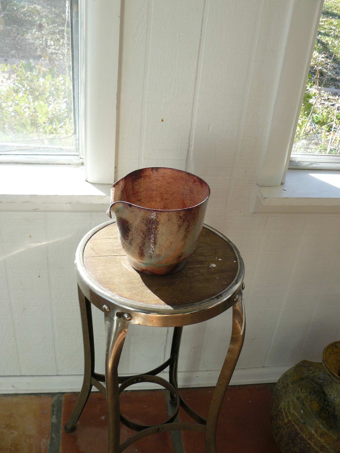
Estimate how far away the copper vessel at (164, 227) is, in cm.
80.7
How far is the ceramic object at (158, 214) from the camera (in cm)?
80.7
